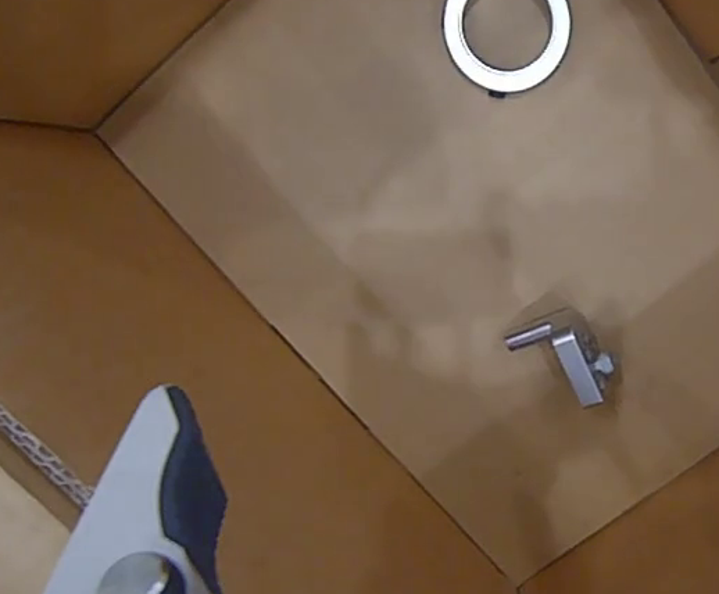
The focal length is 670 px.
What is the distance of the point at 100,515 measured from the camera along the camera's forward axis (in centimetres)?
10.1

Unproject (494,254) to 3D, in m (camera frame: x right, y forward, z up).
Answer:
(0.056, 0.288, 0.018)

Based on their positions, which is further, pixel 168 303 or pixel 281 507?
pixel 168 303

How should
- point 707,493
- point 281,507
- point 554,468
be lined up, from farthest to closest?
point 554,468, point 707,493, point 281,507

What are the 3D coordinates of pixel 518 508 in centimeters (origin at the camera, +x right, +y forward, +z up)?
(7.2, 30.7, -10.4)

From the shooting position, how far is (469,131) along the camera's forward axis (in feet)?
0.923

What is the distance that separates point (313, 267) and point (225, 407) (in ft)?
0.282

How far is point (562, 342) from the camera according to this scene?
10.58 inches

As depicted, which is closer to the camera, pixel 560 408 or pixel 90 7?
pixel 90 7

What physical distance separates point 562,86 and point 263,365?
168 millimetres

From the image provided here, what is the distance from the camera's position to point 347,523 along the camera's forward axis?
24.4 centimetres

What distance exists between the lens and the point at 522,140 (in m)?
0.278

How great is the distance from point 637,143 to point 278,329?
178mm

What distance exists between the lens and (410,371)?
1.002ft

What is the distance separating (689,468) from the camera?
0.287 m

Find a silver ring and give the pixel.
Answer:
(505, 24)

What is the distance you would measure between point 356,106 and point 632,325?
15.1 cm

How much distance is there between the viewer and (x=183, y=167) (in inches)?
12.14
